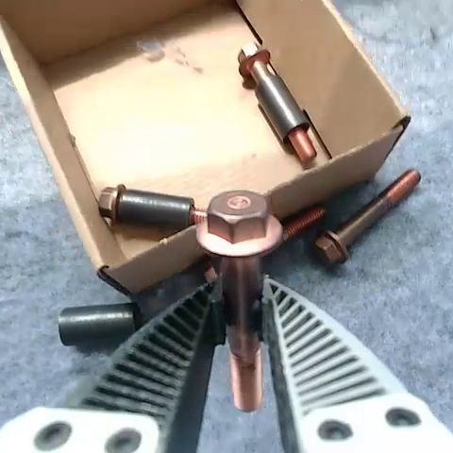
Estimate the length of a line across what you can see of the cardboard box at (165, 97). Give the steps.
Actual size ≈ 15.1 cm
Opposite edges: (44, 153), (339, 17)
Size in the image = sqrt((339 - 44)^2 + (153 - 17)^2) = 325 px
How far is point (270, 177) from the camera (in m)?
0.24
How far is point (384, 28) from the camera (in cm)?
27.4
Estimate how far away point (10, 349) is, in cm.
20.6
